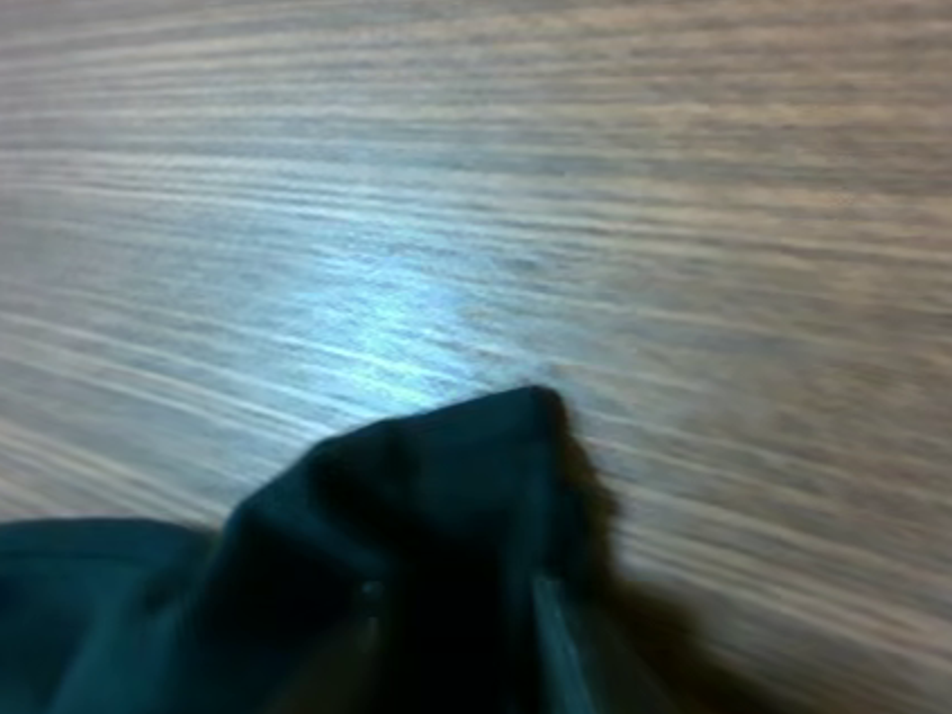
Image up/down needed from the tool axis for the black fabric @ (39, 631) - Down
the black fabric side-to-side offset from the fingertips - Left 9cm
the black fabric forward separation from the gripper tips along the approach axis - 4cm
